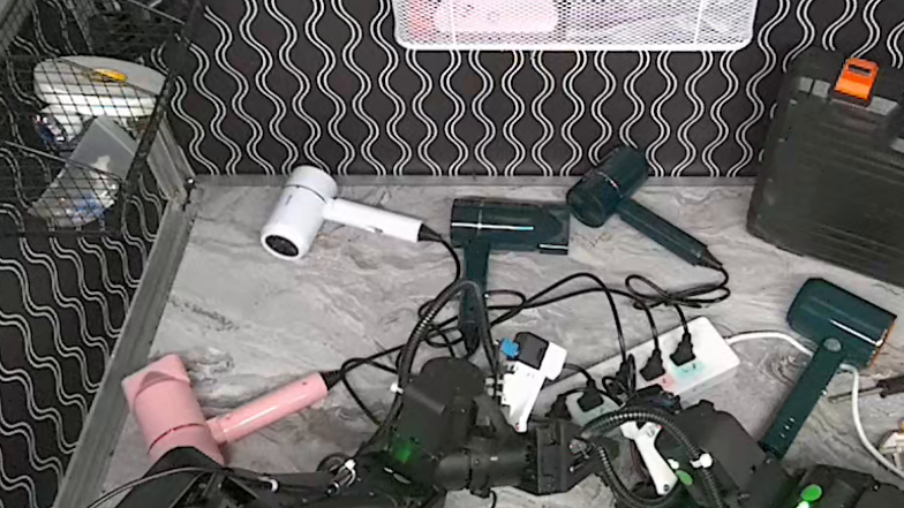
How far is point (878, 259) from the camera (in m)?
1.08
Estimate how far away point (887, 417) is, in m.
1.00
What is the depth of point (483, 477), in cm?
77.3
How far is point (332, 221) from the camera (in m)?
1.16
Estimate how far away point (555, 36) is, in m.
0.93
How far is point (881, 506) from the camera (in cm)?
58.8
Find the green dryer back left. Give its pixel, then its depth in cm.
(480, 225), 110.3 cm
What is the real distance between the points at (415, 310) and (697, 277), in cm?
36.8
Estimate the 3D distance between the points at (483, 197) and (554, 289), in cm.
24.6
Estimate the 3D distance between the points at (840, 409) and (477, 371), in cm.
48.4
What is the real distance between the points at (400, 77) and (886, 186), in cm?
62.6
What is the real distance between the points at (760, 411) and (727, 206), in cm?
33.3
